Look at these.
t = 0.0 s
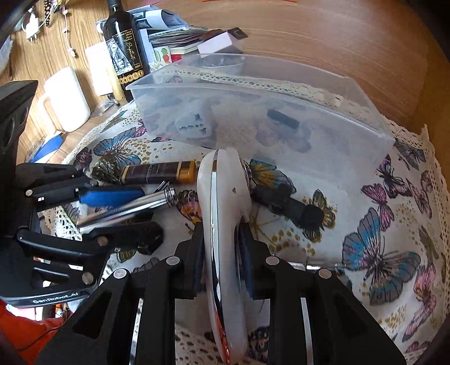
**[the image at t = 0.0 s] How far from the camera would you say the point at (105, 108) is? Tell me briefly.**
It's roughly 32.3 centimeters from the lens.

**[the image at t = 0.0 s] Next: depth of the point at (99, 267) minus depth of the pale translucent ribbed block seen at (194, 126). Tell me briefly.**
-9.0 centimeters, approximately.

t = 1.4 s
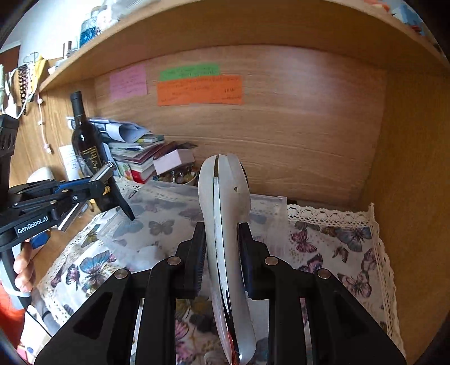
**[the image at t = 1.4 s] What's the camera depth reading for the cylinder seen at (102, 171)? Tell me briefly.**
Roughly 16.3 centimeters.

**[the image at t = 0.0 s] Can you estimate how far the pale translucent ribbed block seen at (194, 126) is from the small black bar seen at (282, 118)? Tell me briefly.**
8.7 centimeters

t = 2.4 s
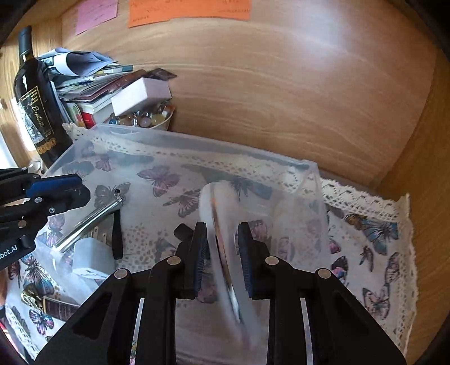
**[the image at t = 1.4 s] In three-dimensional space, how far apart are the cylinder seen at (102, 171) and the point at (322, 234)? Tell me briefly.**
Just about 36.2 centimeters.

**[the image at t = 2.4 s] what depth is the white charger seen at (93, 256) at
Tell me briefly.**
Maybe 11.1 centimeters.

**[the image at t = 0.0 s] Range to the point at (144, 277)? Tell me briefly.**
6.8 centimeters, roughly.

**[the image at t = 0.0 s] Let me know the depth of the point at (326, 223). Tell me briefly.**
It's roughly 12.1 centimeters from the lens.

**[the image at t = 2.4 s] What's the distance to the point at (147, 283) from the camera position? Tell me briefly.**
It's 6.1 centimeters away.

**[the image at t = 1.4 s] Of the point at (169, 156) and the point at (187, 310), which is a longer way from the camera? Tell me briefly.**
It's the point at (169, 156).

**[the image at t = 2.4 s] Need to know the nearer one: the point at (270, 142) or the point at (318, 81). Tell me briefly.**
That's the point at (318, 81).

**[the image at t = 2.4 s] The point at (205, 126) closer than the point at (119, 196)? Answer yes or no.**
No

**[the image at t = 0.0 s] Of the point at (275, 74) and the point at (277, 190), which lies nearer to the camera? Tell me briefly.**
It's the point at (277, 190).

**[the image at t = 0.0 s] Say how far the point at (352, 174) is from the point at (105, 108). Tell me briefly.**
Best guess: 48.1 centimeters.

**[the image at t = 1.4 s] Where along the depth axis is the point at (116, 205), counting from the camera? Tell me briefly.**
36.9 centimeters or so.

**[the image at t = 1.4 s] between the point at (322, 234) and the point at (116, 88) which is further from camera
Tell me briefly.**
The point at (116, 88) sits farther back.

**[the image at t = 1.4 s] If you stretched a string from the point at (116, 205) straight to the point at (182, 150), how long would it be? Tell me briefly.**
Somewhere around 21.2 centimeters.

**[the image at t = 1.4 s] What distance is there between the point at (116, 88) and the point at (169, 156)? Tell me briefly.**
About 28.8 centimeters.

